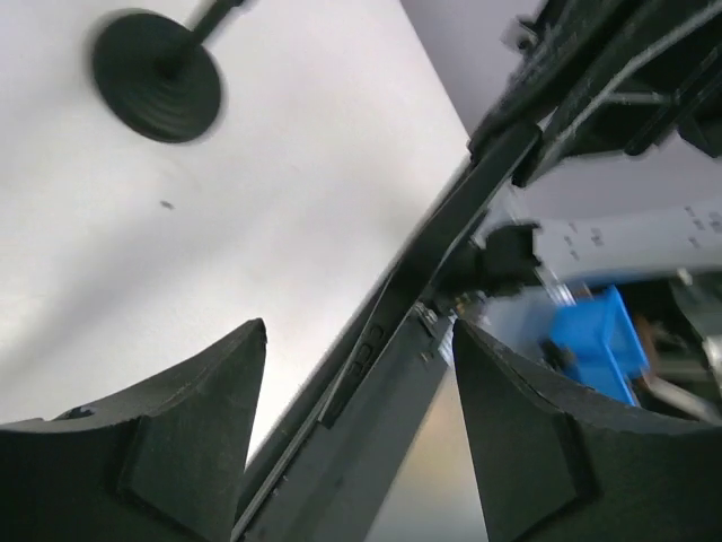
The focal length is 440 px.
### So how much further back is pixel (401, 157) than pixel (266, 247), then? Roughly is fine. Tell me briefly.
I'd say 18 centimeters.

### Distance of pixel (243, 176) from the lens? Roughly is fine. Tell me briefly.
Pixel (243, 176) sits about 43 centimeters away.

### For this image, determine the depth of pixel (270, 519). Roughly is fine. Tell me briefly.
The depth is 39 centimeters.

